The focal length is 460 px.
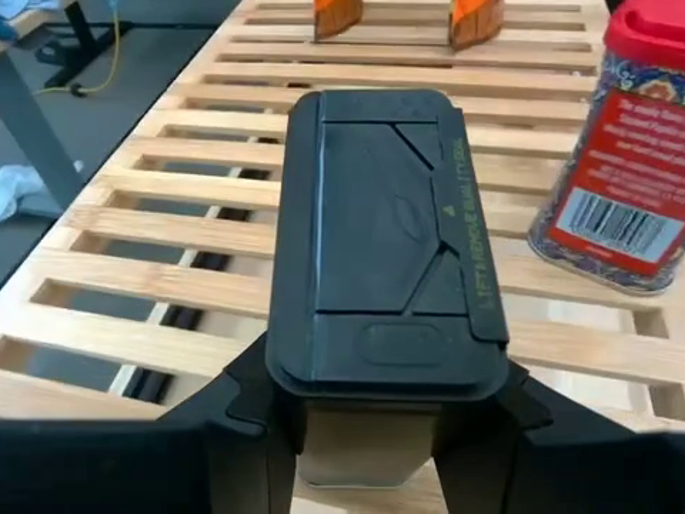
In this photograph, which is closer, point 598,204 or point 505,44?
point 598,204

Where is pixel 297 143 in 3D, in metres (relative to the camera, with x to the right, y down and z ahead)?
(-0.009, -0.021, 0.086)

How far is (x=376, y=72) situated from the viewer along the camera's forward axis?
0.871 ft

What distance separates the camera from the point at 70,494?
0.035m

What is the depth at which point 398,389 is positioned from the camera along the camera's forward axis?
2.51 inches

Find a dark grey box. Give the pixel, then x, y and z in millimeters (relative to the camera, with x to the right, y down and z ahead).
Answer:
[386,229], at (7, -5, 77)

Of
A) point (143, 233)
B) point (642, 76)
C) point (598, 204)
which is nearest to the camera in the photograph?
point (642, 76)

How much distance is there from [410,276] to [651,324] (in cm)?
12.2

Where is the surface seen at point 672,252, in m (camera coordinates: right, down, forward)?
(0.099, -0.001, 0.146)

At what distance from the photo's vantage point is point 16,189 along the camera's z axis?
1624 millimetres

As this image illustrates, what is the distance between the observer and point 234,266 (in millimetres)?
183

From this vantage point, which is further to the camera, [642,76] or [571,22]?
[571,22]

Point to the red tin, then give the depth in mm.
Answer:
[640, 143], 130 mm

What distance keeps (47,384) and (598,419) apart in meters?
0.149

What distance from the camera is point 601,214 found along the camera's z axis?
0.487 ft

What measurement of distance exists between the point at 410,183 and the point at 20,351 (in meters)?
0.146

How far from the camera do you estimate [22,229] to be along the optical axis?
157.7cm

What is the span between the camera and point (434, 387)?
6.3 cm

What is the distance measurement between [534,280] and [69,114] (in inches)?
95.84
